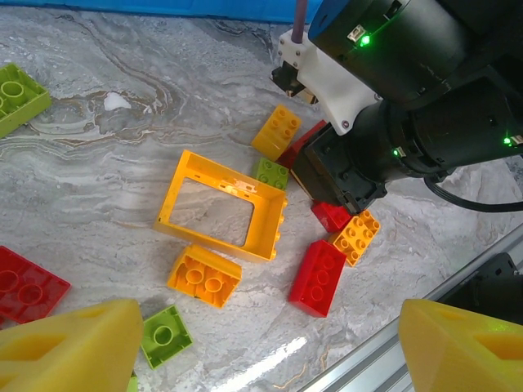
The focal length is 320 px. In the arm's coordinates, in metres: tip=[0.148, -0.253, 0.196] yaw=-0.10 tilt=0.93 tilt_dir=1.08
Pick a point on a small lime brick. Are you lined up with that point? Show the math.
Small lime brick: pixel (163, 334)
Where the gripper would land, going straight down: (166, 322)
Error right in the image ≈ -0.001 m
Error up in the image ≈ -0.008 m
Image right, in the arm's axes = (cos(yaw), sin(yaw)) = (cos(-0.10), sin(-0.10)) = (0.995, -0.100)
Image up, in the arm's axes = (-sin(yaw), cos(yaw)) = (0.100, 0.995)
Move = error right · image right + error up · image up = -0.001 · (0.995, -0.100) + (-0.008) · (0.100, 0.995) = (-0.002, -0.008) m
New position = tip + move = (0.148, -0.253) + (-0.002, -0.008) = (0.146, -0.261) m
Length of the move = √((-0.002)² + (-0.008)²) = 0.008 m
Lined up (within 0.02 m)? 0.008 < 0.02, so yes
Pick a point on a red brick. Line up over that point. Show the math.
Red brick: pixel (316, 278)
Where the gripper would land, going straight down: (166, 322)
Error right in the image ≈ 0.128 m
Error up in the image ≈ 0.038 m
Image right, in the arm's axes = (cos(yaw), sin(yaw)) = (cos(-0.10), sin(-0.10)) = (0.995, -0.100)
Image up, in the arm's axes = (-sin(yaw), cos(yaw)) = (0.100, 0.995)
Move = error right · image right + error up · image up = 0.128 · (0.995, -0.100) + 0.038 · (0.100, 0.995) = (0.131, 0.025) m
New position = tip + move = (0.148, -0.253) + (0.131, 0.025) = (0.279, -0.228) m
Length of the move = √(0.131² + 0.025²) = 0.133 m
Lined up before moving (within 0.02 m)? 0.133 ≥ 0.02, so no
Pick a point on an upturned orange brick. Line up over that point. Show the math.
Upturned orange brick: pixel (204, 278)
Where the gripper would land, going straight down: (166, 322)
Error right in the image ≈ 0.024 m
Error up in the image ≈ 0.032 m
Image right, in the arm's axes = (cos(yaw), sin(yaw)) = (cos(-0.10), sin(-0.10)) = (0.995, -0.100)
Image up, in the arm's axes = (-sin(yaw), cos(yaw)) = (0.100, 0.995)
Move = error right · image right + error up · image up = 0.024 · (0.995, -0.100) + 0.032 · (0.100, 0.995) = (0.027, 0.029) m
New position = tip + move = (0.148, -0.253) + (0.027, 0.029) = (0.175, -0.224) m
Length of the move = √(0.027² + 0.029²) = 0.040 m
Lined up before moving (within 0.02 m)? 0.040 ≥ 0.02, so no
